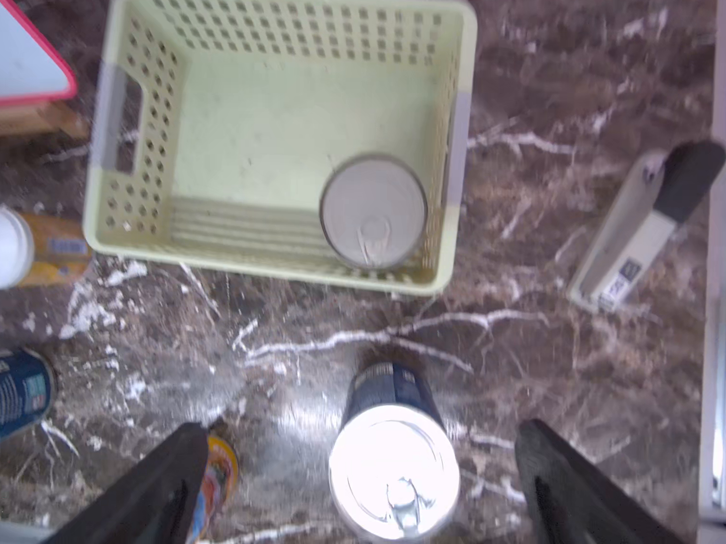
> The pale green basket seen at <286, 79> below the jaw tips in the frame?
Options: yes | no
no
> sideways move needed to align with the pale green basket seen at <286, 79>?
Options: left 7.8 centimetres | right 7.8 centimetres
left 7.8 centimetres
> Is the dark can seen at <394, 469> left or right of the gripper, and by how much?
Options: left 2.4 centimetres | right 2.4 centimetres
right 2.4 centimetres
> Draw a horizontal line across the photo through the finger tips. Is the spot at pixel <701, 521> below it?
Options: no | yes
yes
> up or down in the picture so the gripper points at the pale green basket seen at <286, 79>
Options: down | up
up
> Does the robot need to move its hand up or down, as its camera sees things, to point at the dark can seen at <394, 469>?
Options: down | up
down
